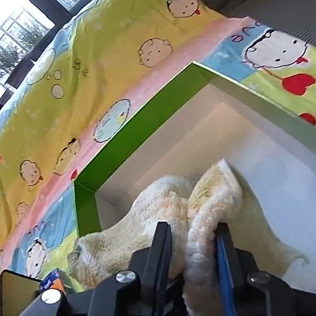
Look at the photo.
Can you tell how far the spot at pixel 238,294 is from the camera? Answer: 7.1cm
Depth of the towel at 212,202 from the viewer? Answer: 11.6cm
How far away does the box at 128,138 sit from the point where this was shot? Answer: 27.9cm
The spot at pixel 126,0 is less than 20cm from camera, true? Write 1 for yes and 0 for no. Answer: 0
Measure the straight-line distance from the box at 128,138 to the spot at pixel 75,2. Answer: 111.1cm
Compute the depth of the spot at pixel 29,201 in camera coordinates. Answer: 62.7cm
